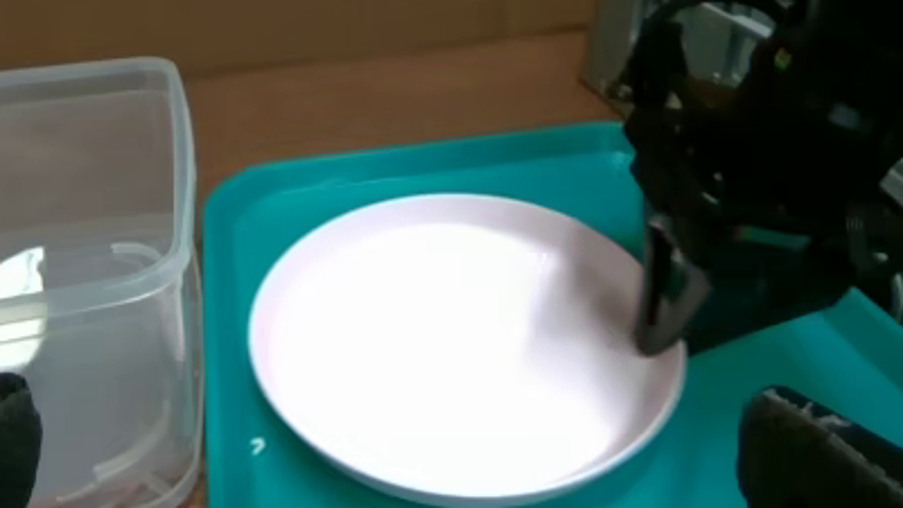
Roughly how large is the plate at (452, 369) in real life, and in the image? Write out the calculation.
Actual span ≈ 18.4 cm
Opposite edges: (251, 351), (685, 351)
Span in the image = 685 - 251 = 434 px
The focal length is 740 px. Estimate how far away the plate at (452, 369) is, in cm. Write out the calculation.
Distance from the camera = focal length × actual span / span in the image = 740 × 18.4 / 434 = 31.4 cm
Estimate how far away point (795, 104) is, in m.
0.241
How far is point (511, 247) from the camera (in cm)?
38.2
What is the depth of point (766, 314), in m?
0.281
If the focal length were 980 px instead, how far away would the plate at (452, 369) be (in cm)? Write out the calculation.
Distance from the camera = focal length × actual span / span in the image = 980 × 18.4 / 434 = 41.5 cm
